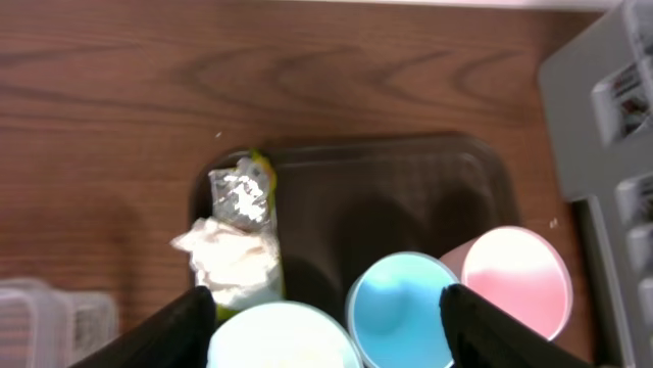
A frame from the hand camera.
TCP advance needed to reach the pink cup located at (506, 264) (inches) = 5.1
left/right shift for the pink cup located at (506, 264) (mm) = right by 137
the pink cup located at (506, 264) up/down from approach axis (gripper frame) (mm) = down by 94
